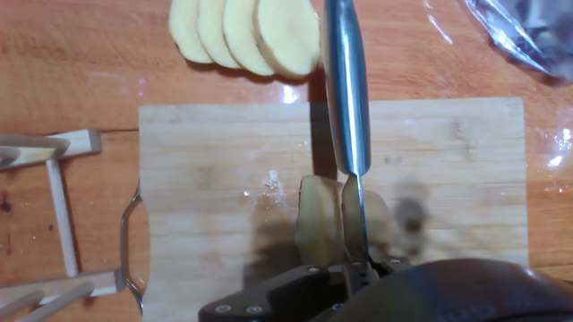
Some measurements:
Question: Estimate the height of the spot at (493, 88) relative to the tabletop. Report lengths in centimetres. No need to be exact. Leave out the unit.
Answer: 0

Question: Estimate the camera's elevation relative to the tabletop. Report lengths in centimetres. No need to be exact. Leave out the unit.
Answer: 36

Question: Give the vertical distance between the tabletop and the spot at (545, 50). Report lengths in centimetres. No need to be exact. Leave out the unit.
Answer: 2

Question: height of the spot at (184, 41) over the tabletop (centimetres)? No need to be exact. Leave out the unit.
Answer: 3

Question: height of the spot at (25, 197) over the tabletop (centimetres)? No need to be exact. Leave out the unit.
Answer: 0

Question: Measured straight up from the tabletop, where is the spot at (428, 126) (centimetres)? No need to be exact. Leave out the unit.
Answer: 2

